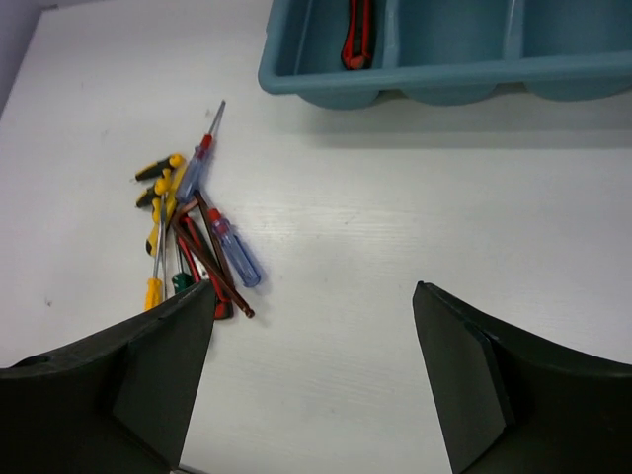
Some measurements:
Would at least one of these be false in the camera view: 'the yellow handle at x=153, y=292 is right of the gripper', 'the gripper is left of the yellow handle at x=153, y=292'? Yes
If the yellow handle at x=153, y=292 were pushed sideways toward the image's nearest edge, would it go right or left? Left
